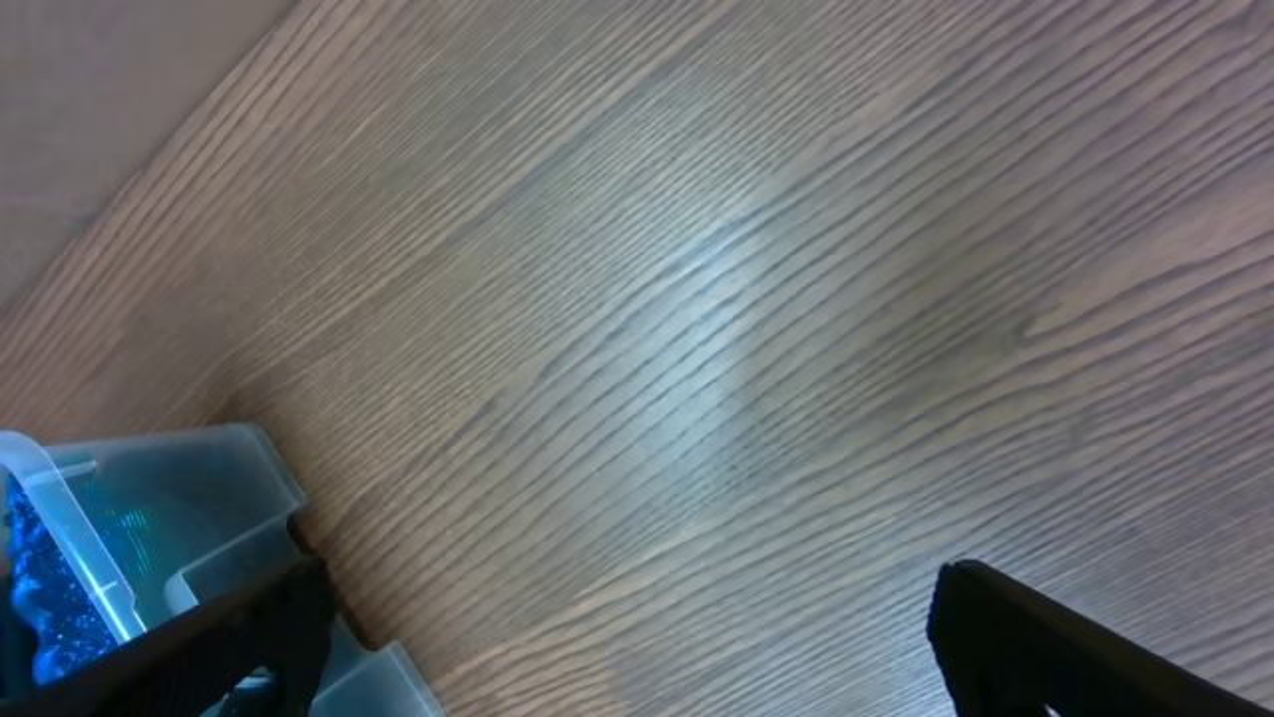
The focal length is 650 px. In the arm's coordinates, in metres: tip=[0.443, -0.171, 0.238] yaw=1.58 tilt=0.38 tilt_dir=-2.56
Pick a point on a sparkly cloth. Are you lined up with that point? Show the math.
Sparkly cloth: at (54, 608)
Going straight down, the gripper lands at: (736, 372)
Gap right in the picture ~ -0.308 m
Gap up in the picture ~ -0.108 m
Picture right, in the arm's axes = (cos(yaw), sin(yaw)) = (cos(1.58), sin(1.58)) = (-0.009, 1.000)
Picture up, in the arm's axes = (-sin(yaw), cos(yaw)) = (-1.000, -0.009)
Move = gap right * picture right + gap up * picture up = -0.308 * (-0.009, 1.000) + (-0.108) * (-1.000, -0.009) = (0.111, -0.307) m
Target = tip + move = (0.443, -0.171) + (0.111, -0.307) = (0.554, -0.478) m
Length of the move = sqrt(0.111**2 + (-0.307)**2) = 0.326 m
Lined up (within 0.02 m)? 0.326 >= 0.02, so no
